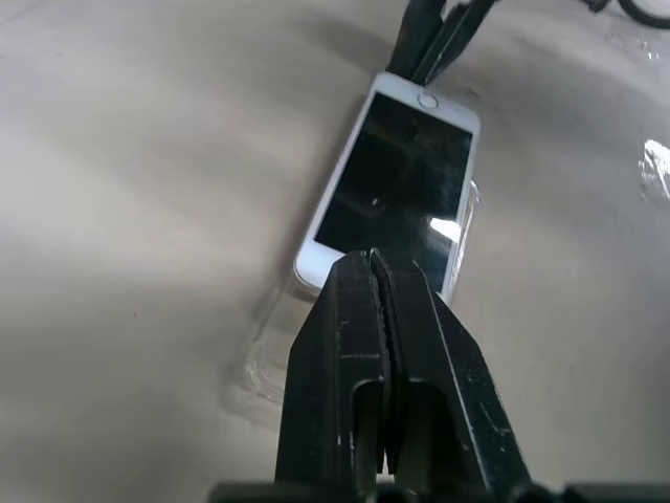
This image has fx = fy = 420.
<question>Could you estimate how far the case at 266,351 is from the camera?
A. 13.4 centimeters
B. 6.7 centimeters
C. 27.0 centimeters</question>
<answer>A. 13.4 centimeters</answer>
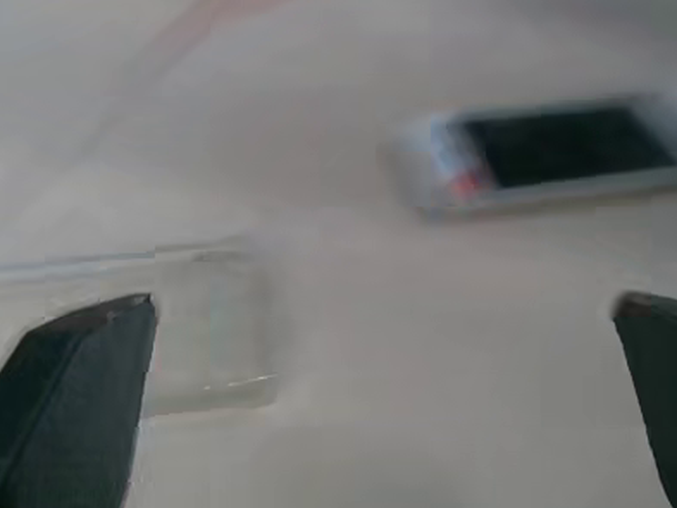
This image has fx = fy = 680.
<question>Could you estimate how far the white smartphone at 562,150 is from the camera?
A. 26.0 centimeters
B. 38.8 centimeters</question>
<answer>A. 26.0 centimeters</answer>
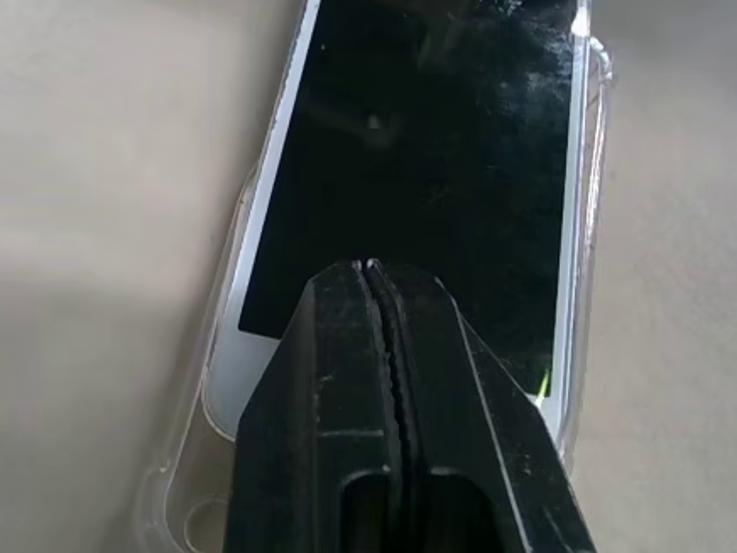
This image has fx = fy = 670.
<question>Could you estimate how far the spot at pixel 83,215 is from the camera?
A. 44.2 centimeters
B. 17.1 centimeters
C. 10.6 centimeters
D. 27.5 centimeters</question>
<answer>C. 10.6 centimeters</answer>
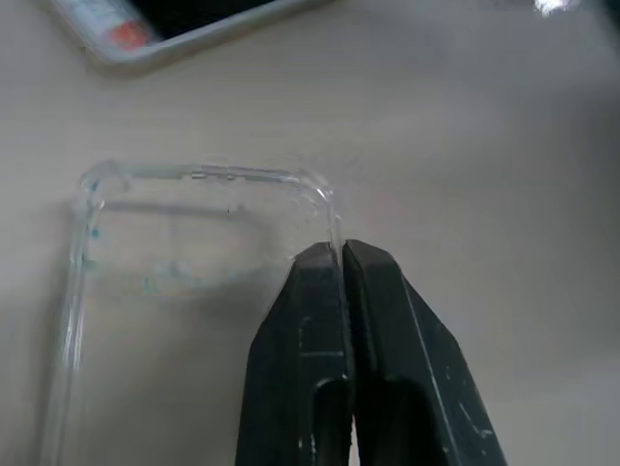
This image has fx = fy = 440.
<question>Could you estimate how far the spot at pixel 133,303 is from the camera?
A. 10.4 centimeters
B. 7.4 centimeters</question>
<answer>A. 10.4 centimeters</answer>
